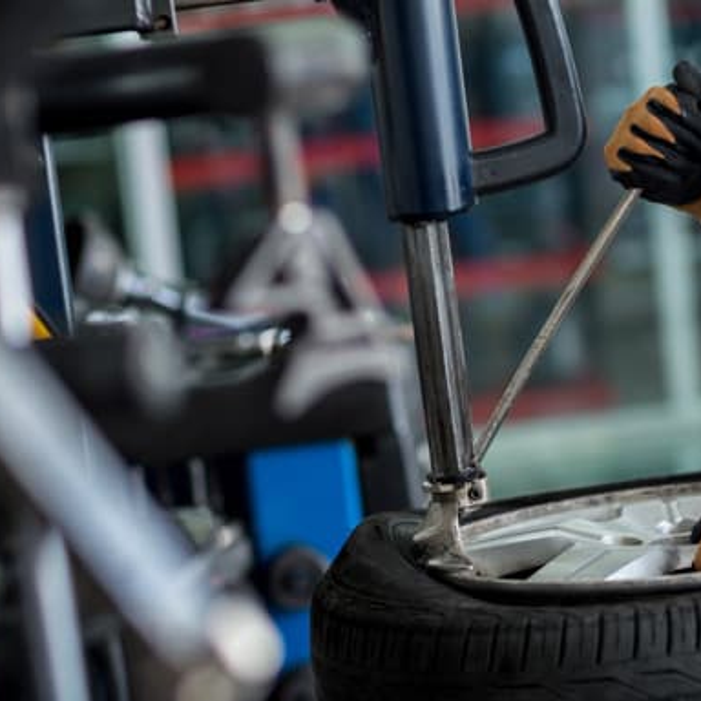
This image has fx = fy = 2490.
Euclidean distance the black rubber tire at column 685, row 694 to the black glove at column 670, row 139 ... 0.79 meters
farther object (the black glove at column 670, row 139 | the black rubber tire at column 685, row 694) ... the black glove
